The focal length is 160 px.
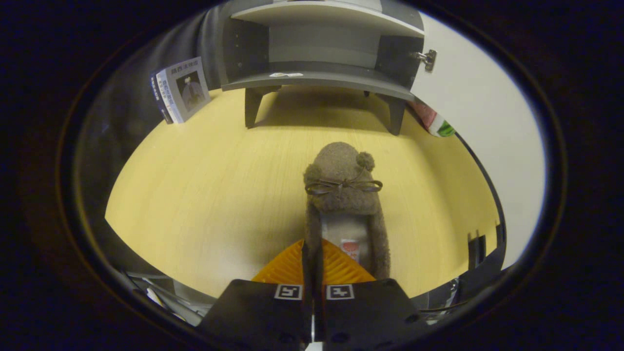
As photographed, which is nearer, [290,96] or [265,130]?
[265,130]

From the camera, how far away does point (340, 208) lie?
0.453ft

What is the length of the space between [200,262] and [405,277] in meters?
0.290

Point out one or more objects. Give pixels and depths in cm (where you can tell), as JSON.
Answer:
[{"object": "metal hinge", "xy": [426, 58]}, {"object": "shoe cabinet", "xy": [316, 80], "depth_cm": 20.2}, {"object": "book", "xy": [183, 90]}, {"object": "yellow table", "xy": [195, 195], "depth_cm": 20.7}, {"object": "brown fuzzy shoe", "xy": [343, 180]}]

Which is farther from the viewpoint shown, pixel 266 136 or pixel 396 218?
pixel 266 136

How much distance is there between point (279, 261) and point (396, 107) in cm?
37.1

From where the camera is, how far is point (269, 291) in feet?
0.202

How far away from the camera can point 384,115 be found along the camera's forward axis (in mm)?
374

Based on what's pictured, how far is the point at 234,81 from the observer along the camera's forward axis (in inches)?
7.56

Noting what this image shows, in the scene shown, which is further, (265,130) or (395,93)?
(265,130)

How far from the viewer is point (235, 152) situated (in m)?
0.260

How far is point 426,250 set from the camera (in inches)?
7.18

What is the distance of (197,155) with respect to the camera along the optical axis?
0.253 metres

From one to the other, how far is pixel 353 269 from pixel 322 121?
321 millimetres

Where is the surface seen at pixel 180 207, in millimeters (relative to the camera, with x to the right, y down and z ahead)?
(-225, 49, 191)

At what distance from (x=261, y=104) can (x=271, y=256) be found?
0.406 metres

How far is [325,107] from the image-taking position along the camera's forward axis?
14.46 inches

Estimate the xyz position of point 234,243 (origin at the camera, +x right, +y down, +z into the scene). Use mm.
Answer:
(-107, 93, 175)
